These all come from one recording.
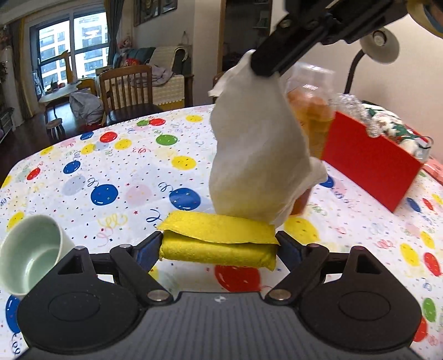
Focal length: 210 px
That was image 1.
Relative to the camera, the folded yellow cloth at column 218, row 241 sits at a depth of 12.2 centimetres.
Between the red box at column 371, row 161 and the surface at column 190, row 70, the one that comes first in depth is the red box at column 371, row 161.
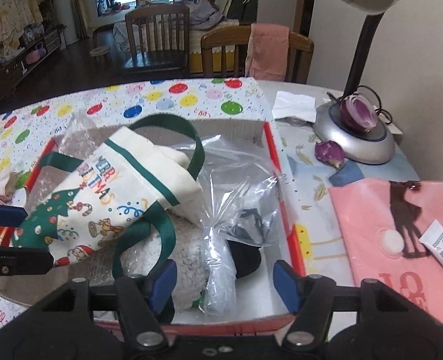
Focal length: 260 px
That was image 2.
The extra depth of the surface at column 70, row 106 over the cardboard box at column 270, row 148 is 26.8 centimetres.
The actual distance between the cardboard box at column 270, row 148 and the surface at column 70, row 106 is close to 51.1 centimetres.
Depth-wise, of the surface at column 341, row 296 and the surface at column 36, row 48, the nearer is the surface at column 341, row 296.
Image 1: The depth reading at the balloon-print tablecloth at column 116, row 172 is 30.8 centimetres.
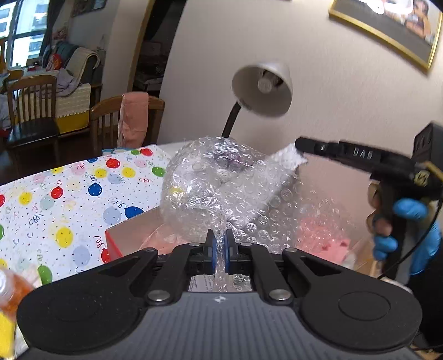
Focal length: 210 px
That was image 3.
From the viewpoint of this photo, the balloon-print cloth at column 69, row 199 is 39.2 centimetres away.
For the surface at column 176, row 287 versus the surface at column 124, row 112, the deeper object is the surface at column 124, row 112.
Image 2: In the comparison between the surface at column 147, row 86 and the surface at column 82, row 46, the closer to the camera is the surface at column 147, row 86.
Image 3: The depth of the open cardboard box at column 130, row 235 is 30.6 centimetres.
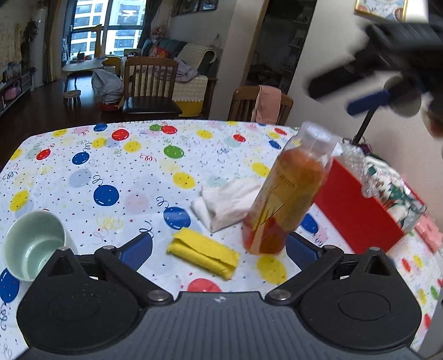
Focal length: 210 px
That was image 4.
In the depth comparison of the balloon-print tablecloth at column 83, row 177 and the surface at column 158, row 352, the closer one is the surface at column 158, row 352.
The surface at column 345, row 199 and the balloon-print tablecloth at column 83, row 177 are 46.9 centimetres apart.
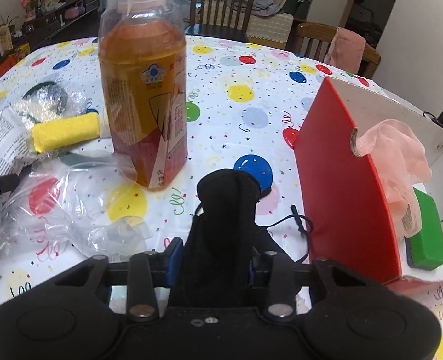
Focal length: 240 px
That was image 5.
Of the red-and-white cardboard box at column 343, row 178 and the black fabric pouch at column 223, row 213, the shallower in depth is the black fabric pouch.
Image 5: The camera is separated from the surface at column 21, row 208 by 18.1 centimetres.
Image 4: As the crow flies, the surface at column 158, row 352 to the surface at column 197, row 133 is 50.4 centimetres.
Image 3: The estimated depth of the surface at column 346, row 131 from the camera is 55.5 centimetres.
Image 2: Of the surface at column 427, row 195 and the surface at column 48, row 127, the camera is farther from the surface at column 48, row 127.
